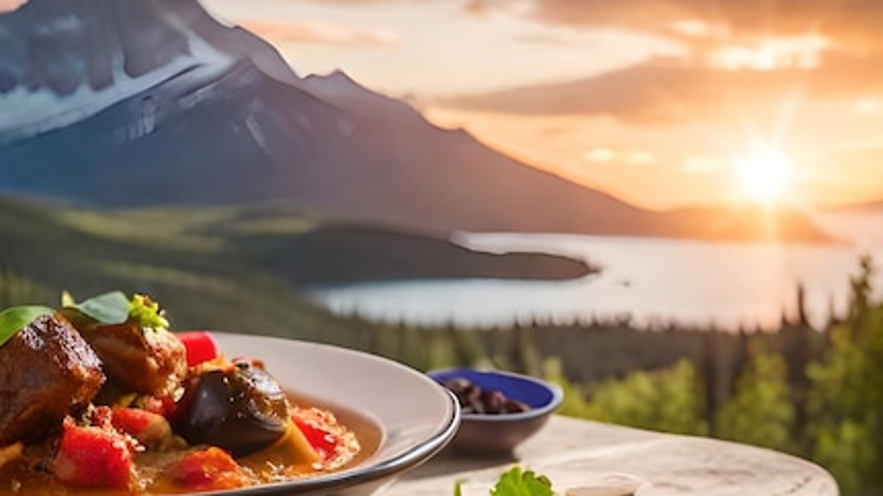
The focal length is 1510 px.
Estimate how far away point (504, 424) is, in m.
0.680
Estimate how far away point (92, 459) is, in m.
0.513
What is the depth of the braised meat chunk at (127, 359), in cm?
57.8
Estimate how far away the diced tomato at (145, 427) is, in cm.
55.7
